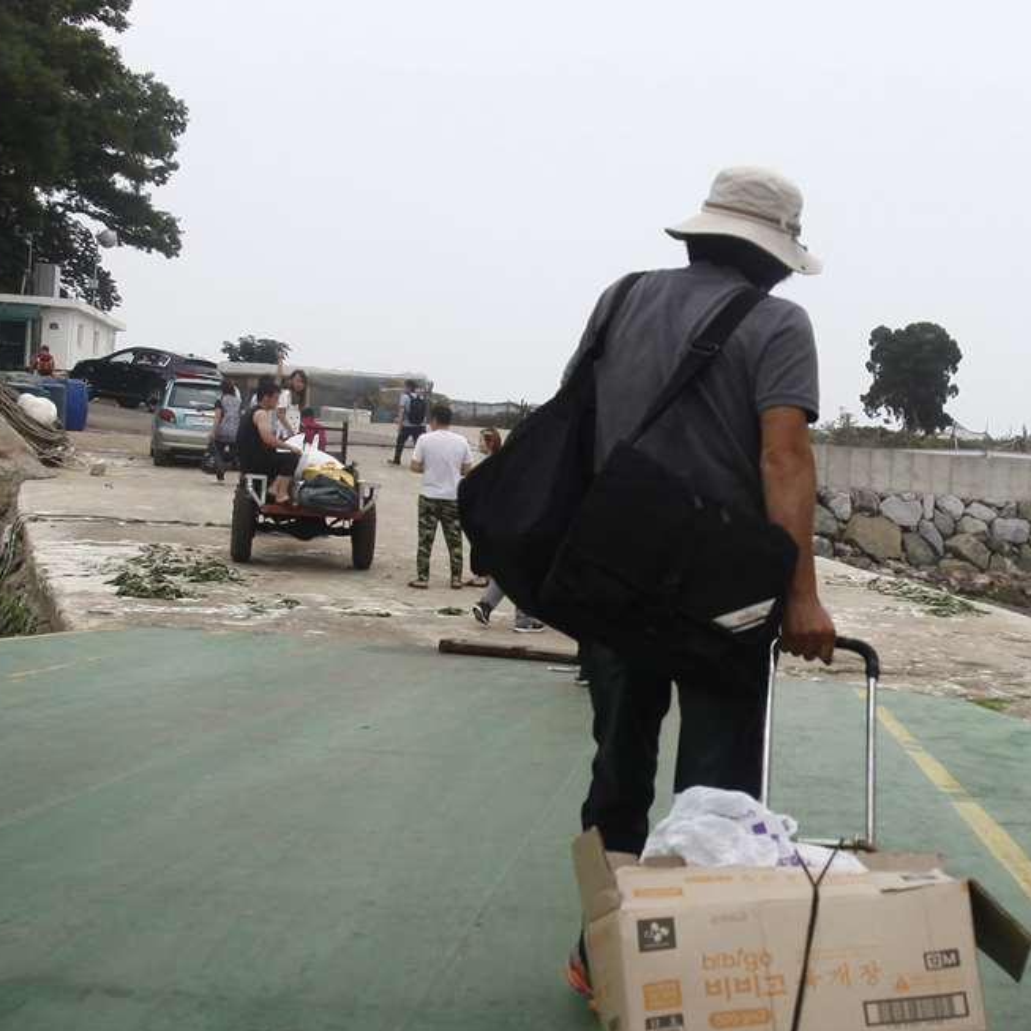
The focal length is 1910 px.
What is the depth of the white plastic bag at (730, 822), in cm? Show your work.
Opposite edges: (649, 833), (798, 848)
Actual size: about 27.9 cm
Size in the image = sqrt((798 - 649)^2 + (848 - 833)^2) = 150 px
Distance = focal length * actual size / size in the image = 1910 * 27.9 / 150 = 355.3 cm
